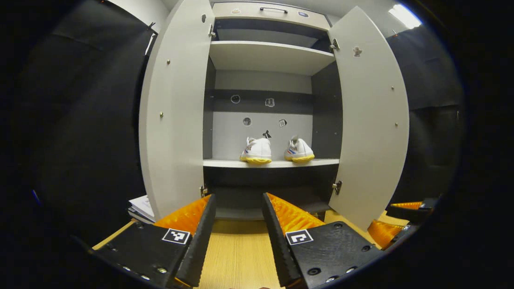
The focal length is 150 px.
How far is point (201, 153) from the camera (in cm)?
39.7
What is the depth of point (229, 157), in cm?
67.2
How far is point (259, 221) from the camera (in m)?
0.510
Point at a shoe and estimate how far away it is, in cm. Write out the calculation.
Pixel: (255, 155)
Edge pixels: (243, 150), (270, 151)
Span in pixels = √((270 - 243)² + (151 - 150)²) = 27 px
True span ≈ 6.9 cm
Depth = focal length · true span / span in pixels = 150 · 6.9 / 27 = 38.3 cm
